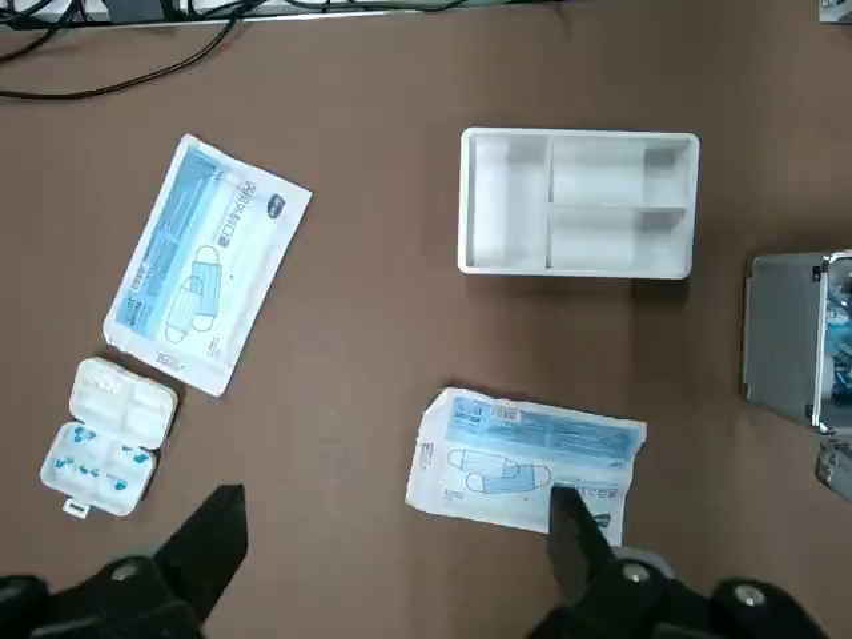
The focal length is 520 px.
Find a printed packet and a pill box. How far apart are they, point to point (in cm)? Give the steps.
Printed packet: at (531, 458), depth ≈ 56.0 cm
Pill box: at (115, 434), depth ≈ 56.9 cm
Difference across the image ≈ 46.1 cm
Depth difference = 56.9 − 56.0 = 0.9 cm
Distance = √(difference across the image² + depth difference²) = √(46.1² + 0.9²) = 46.1 cm
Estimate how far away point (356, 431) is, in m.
0.57
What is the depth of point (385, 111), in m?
0.54
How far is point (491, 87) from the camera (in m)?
0.54
